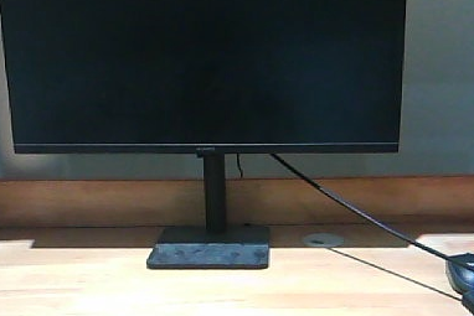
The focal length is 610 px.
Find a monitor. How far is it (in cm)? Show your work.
Location: (199, 51)
Opposite edges: (10, 109), (401, 109)
Apparent size = 401 - 10 = 391 px
Real size ~ 53.9 cm
Depth = focal length * real size / apparent size = 610 * 53.9 / 391 = 84.1 cm
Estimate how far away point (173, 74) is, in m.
0.847
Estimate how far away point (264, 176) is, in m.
1.045
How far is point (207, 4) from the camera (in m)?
0.822
